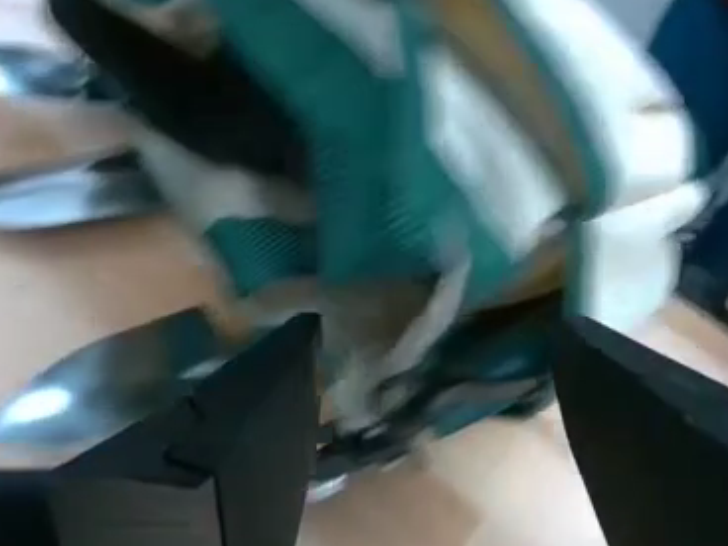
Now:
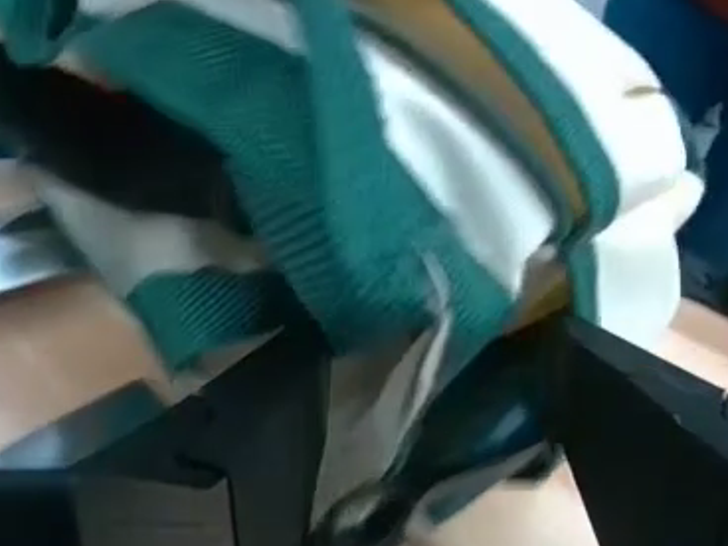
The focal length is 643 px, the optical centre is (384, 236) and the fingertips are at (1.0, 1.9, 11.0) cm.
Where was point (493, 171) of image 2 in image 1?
[517, 155]
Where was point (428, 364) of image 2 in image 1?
[437, 303]
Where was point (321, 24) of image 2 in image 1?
[398, 16]
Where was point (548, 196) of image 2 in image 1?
[561, 181]
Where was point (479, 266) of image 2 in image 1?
[492, 229]
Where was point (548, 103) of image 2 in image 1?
[572, 106]
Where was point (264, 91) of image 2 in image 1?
[342, 65]
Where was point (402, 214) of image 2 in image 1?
[437, 182]
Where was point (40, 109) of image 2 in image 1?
[144, 61]
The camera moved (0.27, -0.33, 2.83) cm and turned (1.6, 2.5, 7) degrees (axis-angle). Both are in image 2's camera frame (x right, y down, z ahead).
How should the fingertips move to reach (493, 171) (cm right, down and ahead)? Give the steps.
Match in image 1: (517, 155)
Lens distortion: small, but there's too little parallax to triangulate reliably
Depth ≈ 9.5 cm
Right of the camera = (x − centre x) × depth ÷ focal length = (493 − 384) × 9.5 ÷ 643 = 1.6 cm
Down from the camera = (y − centre y) × depth ÷ focal length = (171 − 236) × 9.5 ÷ 643 = -1.0 cm
Offset = (right, down, depth) − fingertips = (1.6, -1.0, 9.5) − (1.0, 1.9, 11.0) = (0.6, -2.9, -1.5) cm
Between the fingers? no
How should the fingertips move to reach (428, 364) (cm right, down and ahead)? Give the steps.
Match in image 1: (437, 303)
Lens distortion: small
Corrected for the turn = (437, 303) rotated by (-1.6, -2.5, -7) degrees = (418, 316)
Disparity in y = 316 − 364 = -48 px
Pixels from centre = 316 − 236 = 80 px
Depth = (focal length × move down − pixels from centre × move ahead) ÷ disparity = (643 × (-0.33) − 80 × 2.83) ÷ (-48) = (-212.19 − 226.4) ÷ (-48) = -438.59 ÷ (-48) = 9.1 cm
Right of the camera = (x − centre x) × depth ÷ focal length = (428 − 384) × 9.1 ÷ 643 = 0.6 cm
Down from the camera = (y − centre y) × depth ÷ focal length = (364 − 236) × 9.1 ÷ 643 = 1.8 cm
Offset = (right, down, depth) − fingertips = (0.6, 1.8, 9.1) − (1.0, 1.9, 11.0) = (-0.4, -0.1, -1.9) cm
Between the fingers? yes
